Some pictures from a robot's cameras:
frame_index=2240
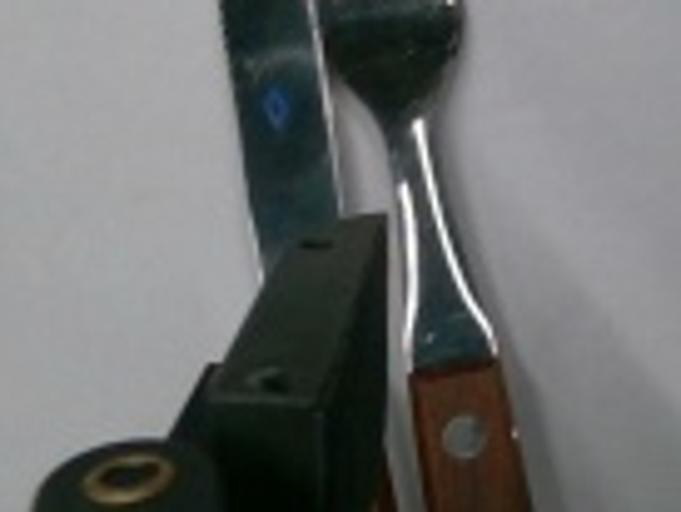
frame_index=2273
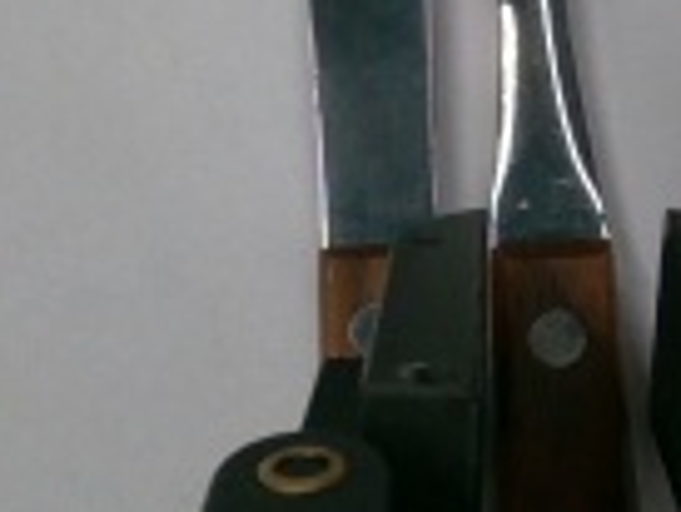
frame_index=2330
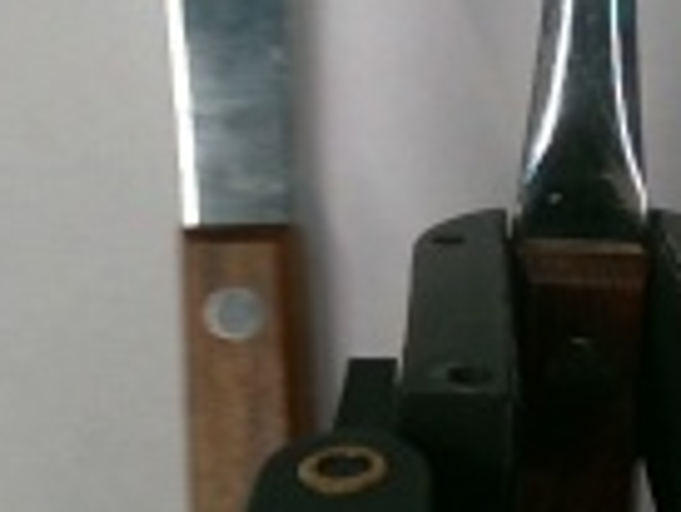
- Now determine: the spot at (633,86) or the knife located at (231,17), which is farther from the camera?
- Probably the knife located at (231,17).
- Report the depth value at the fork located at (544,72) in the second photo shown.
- Approximately 12.0 cm.
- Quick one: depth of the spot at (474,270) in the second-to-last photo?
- Close to 8.8 cm.
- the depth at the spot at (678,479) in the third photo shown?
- About 8.0 cm from the camera.
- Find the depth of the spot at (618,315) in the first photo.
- 15.1 cm.
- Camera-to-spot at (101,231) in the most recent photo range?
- 13.1 cm, roughly.
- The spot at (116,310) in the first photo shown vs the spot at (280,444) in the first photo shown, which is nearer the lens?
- It looks like the spot at (280,444) in the first photo shown is nearer.
